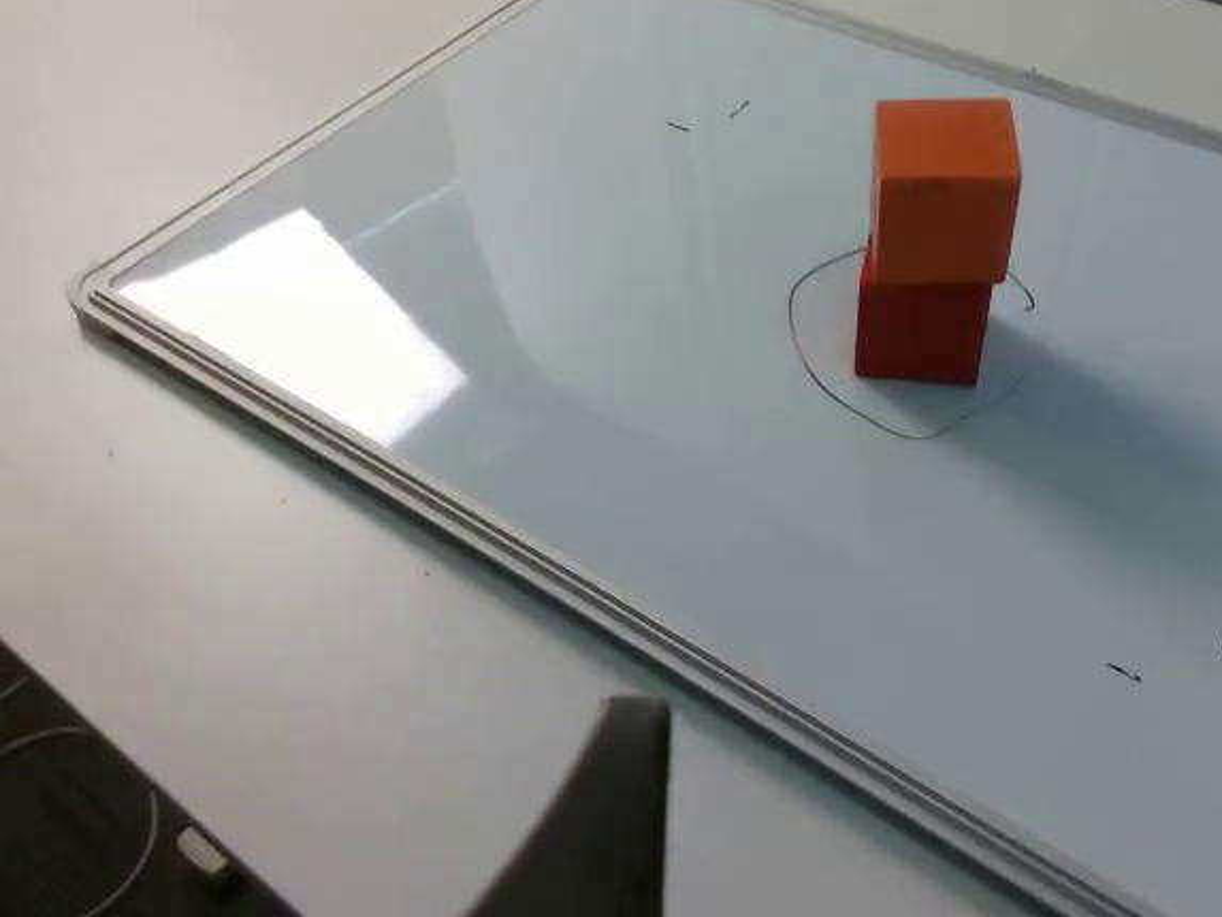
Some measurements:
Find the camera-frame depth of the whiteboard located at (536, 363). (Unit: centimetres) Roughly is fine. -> It's about 55 centimetres away.
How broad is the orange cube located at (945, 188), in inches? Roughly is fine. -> Looks like 2 inches.
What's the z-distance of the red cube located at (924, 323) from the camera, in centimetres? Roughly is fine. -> Around 51 centimetres.
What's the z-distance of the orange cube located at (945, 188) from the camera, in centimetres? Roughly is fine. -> The camera is 46 centimetres from the orange cube located at (945, 188).
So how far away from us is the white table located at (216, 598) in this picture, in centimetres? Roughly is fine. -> I'd say 49 centimetres.
